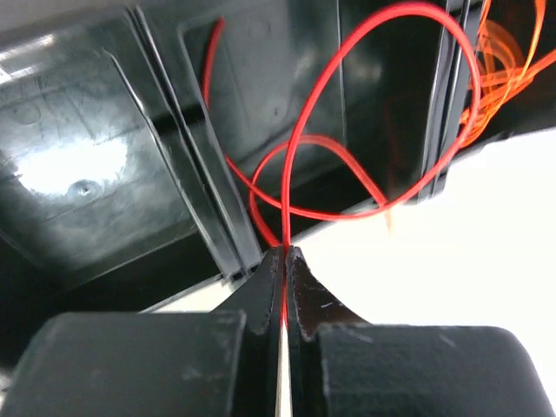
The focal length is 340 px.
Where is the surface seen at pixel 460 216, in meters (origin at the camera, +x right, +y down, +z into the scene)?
(0.224, 0.010, 0.423)

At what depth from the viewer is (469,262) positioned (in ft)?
1.50

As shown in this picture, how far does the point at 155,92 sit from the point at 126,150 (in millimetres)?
95

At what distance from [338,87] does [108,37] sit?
6.24 inches

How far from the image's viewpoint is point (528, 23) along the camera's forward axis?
0.708 feet

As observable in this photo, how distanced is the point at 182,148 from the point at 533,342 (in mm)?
486

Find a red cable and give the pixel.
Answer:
[295, 174]

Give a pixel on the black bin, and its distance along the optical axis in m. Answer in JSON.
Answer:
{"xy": [104, 174], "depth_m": 0.188}

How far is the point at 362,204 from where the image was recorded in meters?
0.24

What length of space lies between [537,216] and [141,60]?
0.41 metres

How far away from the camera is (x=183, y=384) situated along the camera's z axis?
3.0cm

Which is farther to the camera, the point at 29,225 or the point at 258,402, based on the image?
the point at 29,225

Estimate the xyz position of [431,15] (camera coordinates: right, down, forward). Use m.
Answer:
(0.057, -0.074, 0.129)

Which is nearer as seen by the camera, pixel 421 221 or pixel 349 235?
pixel 349 235

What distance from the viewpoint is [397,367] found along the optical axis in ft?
0.10

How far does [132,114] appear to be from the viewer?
0.18 m

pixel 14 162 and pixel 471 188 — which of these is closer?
pixel 14 162

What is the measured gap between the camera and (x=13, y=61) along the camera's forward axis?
3.31 inches

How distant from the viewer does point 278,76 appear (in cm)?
20.1
